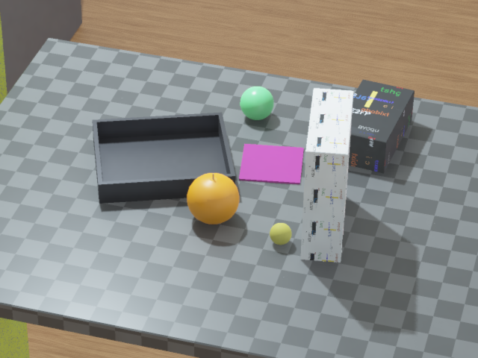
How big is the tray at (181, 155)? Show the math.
Physical size ≈ 21.4 cm
Opposite edges: (96, 161), (230, 153)
Size in pixels = √((230 − 96)² + (161 − 153)²) = 134 px
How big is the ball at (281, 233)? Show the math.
Physical size ≈ 3.3 cm
Opposite edges: (269, 233), (291, 233)
Size in pixels = 291 − 269 = 22 px
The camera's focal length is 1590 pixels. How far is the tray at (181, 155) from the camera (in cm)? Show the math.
Distance from the camera = focal length × physical size / size in pixels = 1590 × 21.4 / 134 = 253.9 cm
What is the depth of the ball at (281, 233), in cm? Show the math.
Distance from the camera = focal length × physical size / size in pixels = 1590 × 3.3 / 22 = 238.5 cm
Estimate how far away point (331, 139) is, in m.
2.295
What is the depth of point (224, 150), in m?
2.573
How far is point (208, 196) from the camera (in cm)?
240.9
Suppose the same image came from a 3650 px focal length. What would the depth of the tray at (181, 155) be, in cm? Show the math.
Distance from the camera = focal length × physical size / size in pixels = 3650 × 21.4 / 134 = 582.9 cm
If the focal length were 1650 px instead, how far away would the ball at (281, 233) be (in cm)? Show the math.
Distance from the camera = focal length × physical size / size in pixels = 1650 × 3.3 / 22 = 247.5 cm
